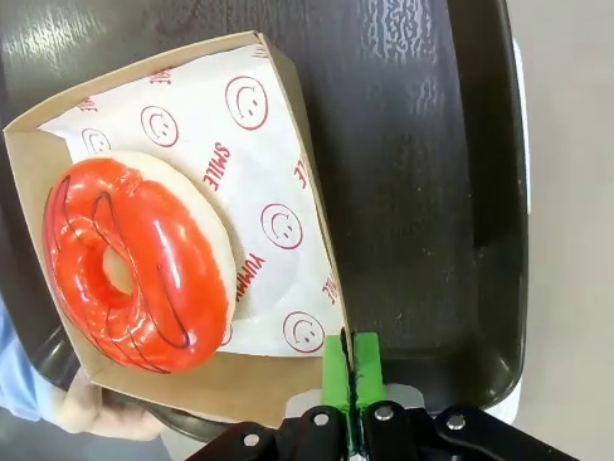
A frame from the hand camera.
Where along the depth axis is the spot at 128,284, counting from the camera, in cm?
Roughly 16.9 cm.
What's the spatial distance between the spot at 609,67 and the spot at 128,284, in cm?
Close to 41.8 cm.
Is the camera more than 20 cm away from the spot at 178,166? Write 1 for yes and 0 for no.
0
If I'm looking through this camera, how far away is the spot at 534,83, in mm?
About 358 mm.
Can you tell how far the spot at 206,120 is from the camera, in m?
About 0.156 m from the camera.
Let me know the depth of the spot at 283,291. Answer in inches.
The depth is 6.8 in.
